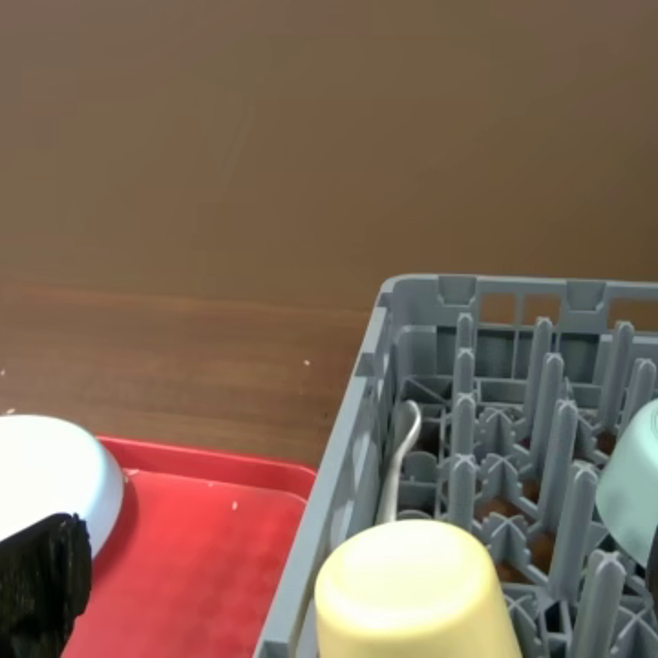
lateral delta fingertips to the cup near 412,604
0.5 inches to the right

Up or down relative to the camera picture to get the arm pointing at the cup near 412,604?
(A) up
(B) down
B

